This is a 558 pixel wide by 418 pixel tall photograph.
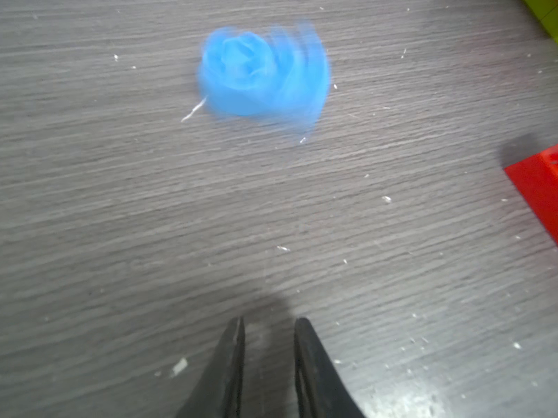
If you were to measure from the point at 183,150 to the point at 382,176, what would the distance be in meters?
0.106

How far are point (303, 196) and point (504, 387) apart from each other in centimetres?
11.5

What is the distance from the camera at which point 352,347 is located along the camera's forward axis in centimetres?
10.3

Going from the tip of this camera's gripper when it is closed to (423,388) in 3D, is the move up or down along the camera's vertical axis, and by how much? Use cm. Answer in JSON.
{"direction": "down", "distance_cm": 2.3}

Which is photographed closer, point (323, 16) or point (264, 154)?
point (264, 154)

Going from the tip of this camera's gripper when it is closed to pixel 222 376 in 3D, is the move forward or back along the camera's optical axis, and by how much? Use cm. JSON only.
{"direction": "back", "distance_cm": 3.2}

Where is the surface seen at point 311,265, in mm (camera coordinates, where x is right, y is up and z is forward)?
(15, -24, 110)

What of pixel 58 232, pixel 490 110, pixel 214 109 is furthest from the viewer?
pixel 490 110

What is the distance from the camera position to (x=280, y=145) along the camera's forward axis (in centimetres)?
12.6

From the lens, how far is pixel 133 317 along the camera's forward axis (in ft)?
0.305

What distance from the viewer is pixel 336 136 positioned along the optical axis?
0.133 m

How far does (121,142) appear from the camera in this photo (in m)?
0.112

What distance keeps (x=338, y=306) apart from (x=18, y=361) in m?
0.127

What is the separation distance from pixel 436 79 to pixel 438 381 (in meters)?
0.161

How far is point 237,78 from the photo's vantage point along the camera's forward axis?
13.2cm

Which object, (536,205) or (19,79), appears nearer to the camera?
(19,79)

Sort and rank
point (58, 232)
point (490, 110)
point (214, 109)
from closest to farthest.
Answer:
point (58, 232) < point (214, 109) < point (490, 110)

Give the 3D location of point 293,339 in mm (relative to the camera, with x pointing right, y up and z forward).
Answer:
(6, -51, 101)

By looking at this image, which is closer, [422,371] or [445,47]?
[422,371]

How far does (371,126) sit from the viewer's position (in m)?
0.138

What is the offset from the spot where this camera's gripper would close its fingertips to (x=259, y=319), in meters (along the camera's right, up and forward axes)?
(-0.003, 0.003, 0.004)

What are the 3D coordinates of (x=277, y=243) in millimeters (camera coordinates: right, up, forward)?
(-1, -15, 111)

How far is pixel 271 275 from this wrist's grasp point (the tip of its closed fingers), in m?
0.022

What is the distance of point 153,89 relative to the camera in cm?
12.4

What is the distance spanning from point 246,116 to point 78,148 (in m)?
0.085

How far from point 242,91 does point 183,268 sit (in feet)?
0.310

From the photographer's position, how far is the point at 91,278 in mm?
94
